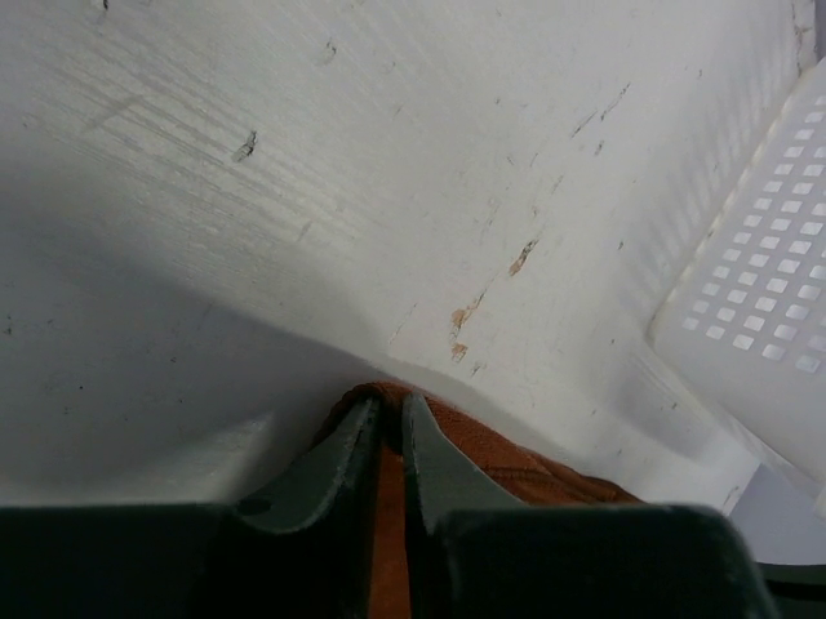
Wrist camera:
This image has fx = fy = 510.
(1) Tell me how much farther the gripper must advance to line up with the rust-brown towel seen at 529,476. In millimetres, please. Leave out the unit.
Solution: 14
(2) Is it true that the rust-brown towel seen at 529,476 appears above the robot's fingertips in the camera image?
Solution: no
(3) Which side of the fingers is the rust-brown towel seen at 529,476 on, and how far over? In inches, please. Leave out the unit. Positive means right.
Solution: 2.2
